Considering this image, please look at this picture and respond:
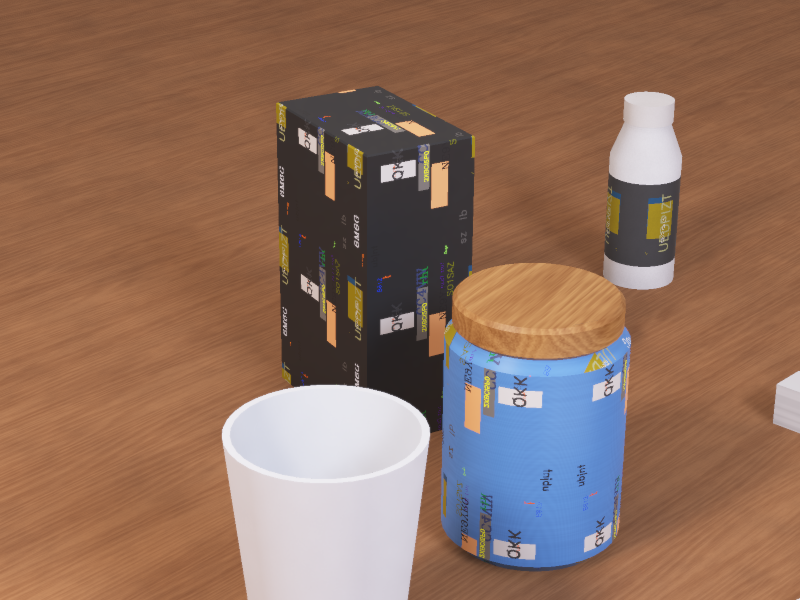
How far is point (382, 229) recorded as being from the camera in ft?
2.84

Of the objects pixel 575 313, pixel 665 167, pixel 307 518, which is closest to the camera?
pixel 307 518

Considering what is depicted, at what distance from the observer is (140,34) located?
5.315 ft

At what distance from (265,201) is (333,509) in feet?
1.96

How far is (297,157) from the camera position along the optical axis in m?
0.91

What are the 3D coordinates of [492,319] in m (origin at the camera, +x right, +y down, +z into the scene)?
(0.040, 0.008, 0.768)

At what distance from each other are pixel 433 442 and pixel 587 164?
442 millimetres

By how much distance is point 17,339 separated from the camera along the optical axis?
3.376ft

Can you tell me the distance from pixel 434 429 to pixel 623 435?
0.15 meters

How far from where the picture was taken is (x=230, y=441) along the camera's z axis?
2.240 feet

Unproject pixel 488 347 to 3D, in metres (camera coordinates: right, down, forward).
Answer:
(0.038, 0.020, 0.769)

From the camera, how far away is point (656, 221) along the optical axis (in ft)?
3.55

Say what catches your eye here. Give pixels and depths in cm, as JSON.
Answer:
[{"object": "box", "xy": [371, 242], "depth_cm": 86.5}, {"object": "jar", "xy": [534, 415], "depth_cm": 77.0}]

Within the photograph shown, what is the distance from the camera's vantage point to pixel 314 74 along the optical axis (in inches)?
59.46

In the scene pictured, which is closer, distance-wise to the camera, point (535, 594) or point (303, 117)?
point (535, 594)

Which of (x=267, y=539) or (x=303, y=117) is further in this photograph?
(x=303, y=117)

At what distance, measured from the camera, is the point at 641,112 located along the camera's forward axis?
106.3 cm

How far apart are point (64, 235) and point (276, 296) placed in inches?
6.86
